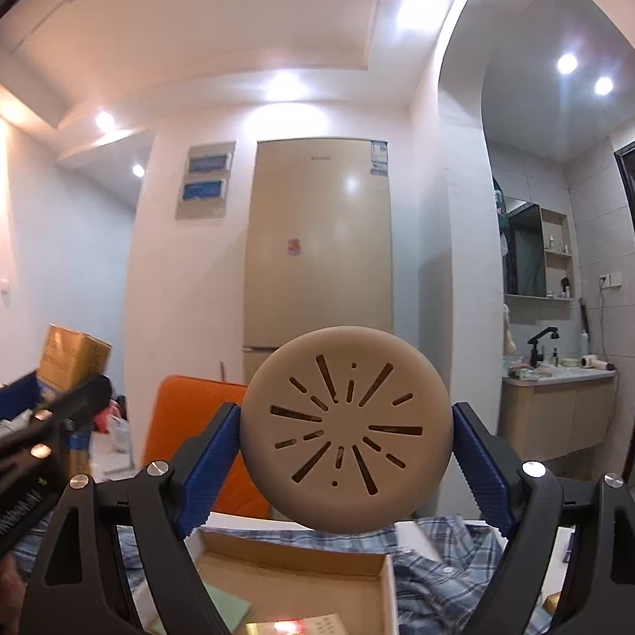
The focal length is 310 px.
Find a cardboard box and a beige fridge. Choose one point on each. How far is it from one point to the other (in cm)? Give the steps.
Cardboard box: at (297, 580), depth ≈ 25.7 cm
Beige fridge: at (317, 246), depth ≈ 102.9 cm
Difference across the image ≈ 56.2 cm
Depth difference = 102.9 - 25.7 = 77.2 cm
Total distance = sqrt(difference across the image^2 + depth difference^2) = sqrt(56.2^2 + 77.2^2) = 95.5 cm
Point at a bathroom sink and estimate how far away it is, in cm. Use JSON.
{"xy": [556, 380], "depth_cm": 112.2}
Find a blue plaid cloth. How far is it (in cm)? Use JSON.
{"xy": [446, 565], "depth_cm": 27.8}
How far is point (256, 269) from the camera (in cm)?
101.3
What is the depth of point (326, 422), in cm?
10.0
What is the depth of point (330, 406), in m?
0.102
